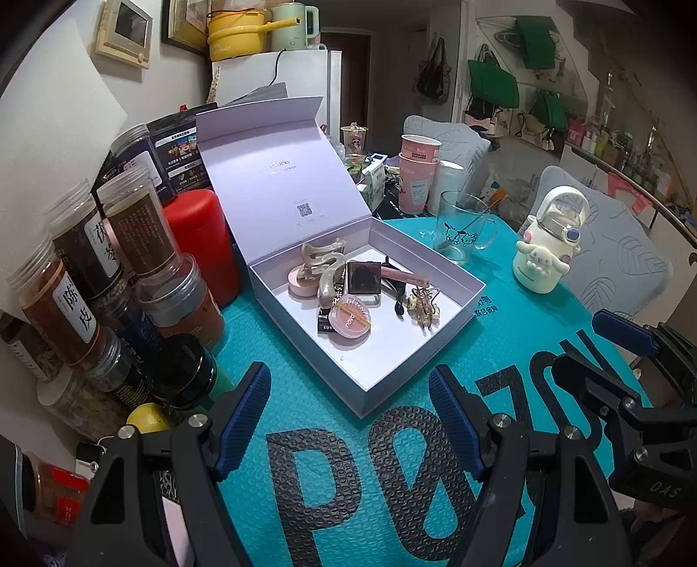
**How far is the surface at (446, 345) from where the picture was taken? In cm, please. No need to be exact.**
roughly 32 cm

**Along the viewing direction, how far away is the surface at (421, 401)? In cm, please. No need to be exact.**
roughly 26 cm

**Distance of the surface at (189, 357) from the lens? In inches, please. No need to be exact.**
roughly 8 in

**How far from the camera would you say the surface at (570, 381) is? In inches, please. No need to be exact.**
roughly 4 in

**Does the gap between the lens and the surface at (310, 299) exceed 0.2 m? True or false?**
true

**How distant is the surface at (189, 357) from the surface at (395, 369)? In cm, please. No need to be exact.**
roughly 19 cm

